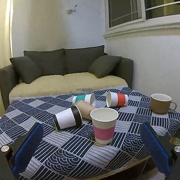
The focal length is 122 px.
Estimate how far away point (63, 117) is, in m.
0.383
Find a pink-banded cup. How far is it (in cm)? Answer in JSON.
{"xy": [104, 125], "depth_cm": 29.5}
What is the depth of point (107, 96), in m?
0.580
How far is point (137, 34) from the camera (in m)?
1.038
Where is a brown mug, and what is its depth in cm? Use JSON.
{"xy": [161, 103], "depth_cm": 44.5}
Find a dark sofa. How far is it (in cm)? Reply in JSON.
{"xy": [64, 72], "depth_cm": 149.4}
